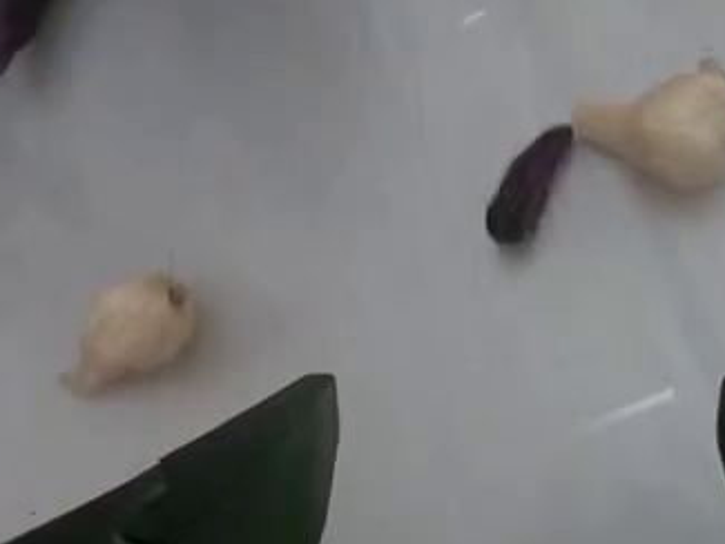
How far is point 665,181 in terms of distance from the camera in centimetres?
25.6

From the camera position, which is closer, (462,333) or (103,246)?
(462,333)

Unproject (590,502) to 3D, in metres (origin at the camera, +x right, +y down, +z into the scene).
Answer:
(0.080, 0.081, 0.244)

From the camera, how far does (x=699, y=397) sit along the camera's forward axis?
0.242m

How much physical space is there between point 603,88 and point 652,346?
0.113 meters

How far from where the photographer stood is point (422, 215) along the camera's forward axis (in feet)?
1.002

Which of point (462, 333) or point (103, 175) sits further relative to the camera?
point (103, 175)

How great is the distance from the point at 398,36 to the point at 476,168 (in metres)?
0.083

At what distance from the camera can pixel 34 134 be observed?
1.316 feet

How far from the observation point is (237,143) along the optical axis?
353 mm

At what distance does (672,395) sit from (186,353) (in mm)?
201

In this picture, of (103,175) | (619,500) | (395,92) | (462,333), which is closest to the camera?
(619,500)

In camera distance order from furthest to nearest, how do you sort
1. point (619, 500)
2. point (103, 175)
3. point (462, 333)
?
point (103, 175)
point (462, 333)
point (619, 500)

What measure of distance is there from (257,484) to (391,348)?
216mm

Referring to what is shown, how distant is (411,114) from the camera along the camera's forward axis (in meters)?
0.324

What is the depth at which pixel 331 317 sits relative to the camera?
11.99 inches

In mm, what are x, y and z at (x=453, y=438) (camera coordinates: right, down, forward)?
(35, 63, 269)

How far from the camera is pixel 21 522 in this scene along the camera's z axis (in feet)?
1.063

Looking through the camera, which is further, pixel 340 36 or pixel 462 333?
pixel 340 36

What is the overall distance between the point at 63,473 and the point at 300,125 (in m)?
0.182

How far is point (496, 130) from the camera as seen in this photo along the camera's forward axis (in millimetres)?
306

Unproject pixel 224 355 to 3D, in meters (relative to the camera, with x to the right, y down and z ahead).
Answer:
(-0.057, 0.035, 0.316)

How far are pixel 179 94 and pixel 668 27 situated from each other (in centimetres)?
23.5
